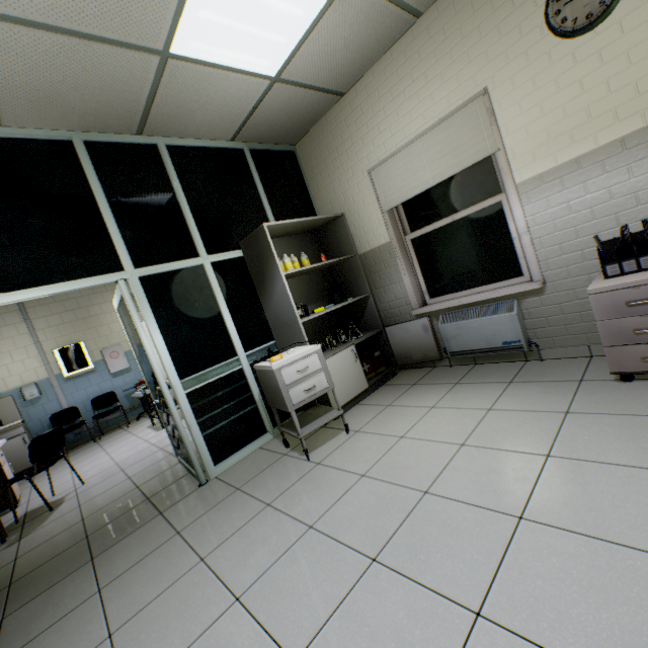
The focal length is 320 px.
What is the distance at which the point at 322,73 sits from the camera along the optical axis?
3.15 meters

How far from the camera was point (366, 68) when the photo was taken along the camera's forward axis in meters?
3.30

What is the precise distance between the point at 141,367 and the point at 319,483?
2488mm

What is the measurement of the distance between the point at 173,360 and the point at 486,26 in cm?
386

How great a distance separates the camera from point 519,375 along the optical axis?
2.91 metres

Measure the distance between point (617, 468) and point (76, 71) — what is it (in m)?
4.03

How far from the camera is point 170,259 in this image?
315 cm

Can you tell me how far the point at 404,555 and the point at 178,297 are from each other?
276 cm

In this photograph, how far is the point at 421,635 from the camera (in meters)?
1.17

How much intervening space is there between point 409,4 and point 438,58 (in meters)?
0.47

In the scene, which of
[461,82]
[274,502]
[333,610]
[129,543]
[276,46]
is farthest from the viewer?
[461,82]

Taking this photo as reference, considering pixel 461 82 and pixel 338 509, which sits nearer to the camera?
pixel 338 509

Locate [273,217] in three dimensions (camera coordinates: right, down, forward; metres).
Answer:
(-0.62, -1.33, 4.02)

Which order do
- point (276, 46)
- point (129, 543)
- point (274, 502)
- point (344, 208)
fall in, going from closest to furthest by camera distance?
point (274, 502)
point (129, 543)
point (276, 46)
point (344, 208)

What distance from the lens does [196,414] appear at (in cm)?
308

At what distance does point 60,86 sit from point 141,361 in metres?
2.47

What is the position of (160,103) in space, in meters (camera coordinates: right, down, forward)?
(-1.41, -1.90, 2.80)

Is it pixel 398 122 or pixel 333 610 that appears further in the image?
pixel 398 122

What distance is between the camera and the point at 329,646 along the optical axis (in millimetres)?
1238

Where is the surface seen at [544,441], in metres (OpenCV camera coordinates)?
(1.32, 0.71, 1.94)

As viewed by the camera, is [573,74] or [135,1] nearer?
[135,1]

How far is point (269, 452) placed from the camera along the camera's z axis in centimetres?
318

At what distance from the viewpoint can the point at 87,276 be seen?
2701 millimetres
